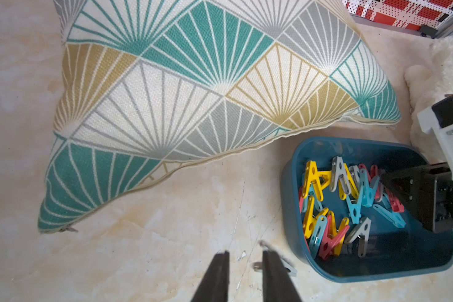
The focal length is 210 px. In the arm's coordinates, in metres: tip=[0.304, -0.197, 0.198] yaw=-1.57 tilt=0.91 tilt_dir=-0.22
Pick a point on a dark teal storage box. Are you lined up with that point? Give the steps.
Dark teal storage box: at (408, 250)
Where the gripper would land if it went straight down: (203, 250)
Offset right in the image ≈ 0.319 m
Offset up in the image ≈ -0.004 m
Image right, in the arm's axes = (cos(yaw), sin(yaw)) = (cos(-1.57), sin(-1.57)) = (0.001, -1.000)
Image up, in the arm's axes = (-sin(yaw), cos(yaw)) = (1.000, 0.001)
Move = offset right × image right + offset up × image up = 0.319 × (0.001, -1.000) + (-0.004) × (1.000, 0.001) = (-0.004, -0.319) m
Target = tip + move = (0.304, -0.197) + (-0.004, -0.319) = (0.300, -0.516) m
Length of the move = √((-0.004)² + (-0.319)²) = 0.319 m
Lined up (within 0.02 m)? 0.319 ≥ 0.02, so no
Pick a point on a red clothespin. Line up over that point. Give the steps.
Red clothespin: at (392, 199)
Where the gripper would land if it went straight down: (203, 250)
Offset right in the image ≈ 0.302 m
Offset up in the image ≈ 0.069 m
Image right, in the arm's axes = (cos(yaw), sin(yaw)) = (cos(-1.57), sin(-1.57)) = (0.001, -1.000)
Image up, in the arm's axes = (-sin(yaw), cos(yaw)) = (1.000, 0.001)
Move = offset right × image right + offset up × image up = 0.302 × (0.001, -1.000) + 0.069 × (1.000, 0.001) = (0.069, -0.302) m
Target = tip + move = (0.304, -0.197) + (0.069, -0.302) = (0.373, -0.499) m
Length of the move = √(0.069² + (-0.302)²) = 0.310 m
Lined up to begin with (within 0.02 m)? 0.310 ≥ 0.02, so no
